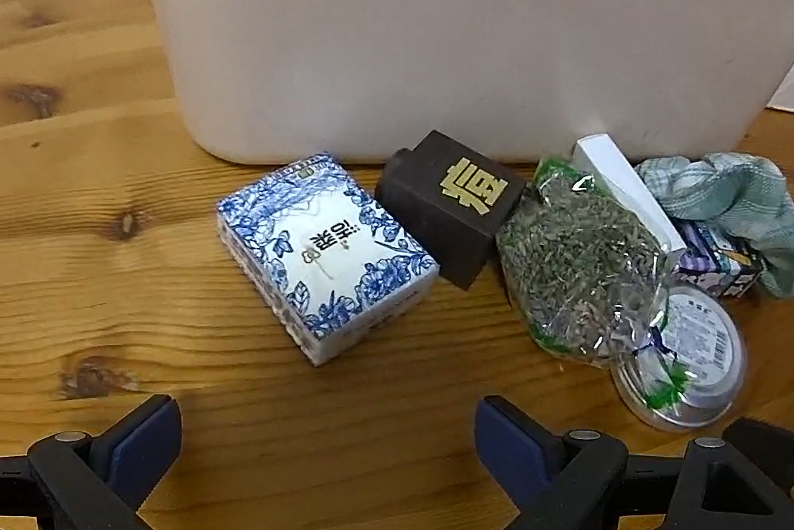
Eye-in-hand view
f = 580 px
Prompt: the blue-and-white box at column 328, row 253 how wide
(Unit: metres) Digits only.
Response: 0.048

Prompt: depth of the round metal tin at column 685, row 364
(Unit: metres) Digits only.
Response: 0.158

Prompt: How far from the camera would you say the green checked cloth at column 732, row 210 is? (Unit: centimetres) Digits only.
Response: 17.1

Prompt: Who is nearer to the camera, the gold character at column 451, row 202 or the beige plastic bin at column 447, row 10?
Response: beige plastic bin

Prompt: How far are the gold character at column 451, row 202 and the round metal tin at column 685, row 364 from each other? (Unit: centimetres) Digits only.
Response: 9.5

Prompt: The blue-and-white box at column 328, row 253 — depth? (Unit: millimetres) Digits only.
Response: 176

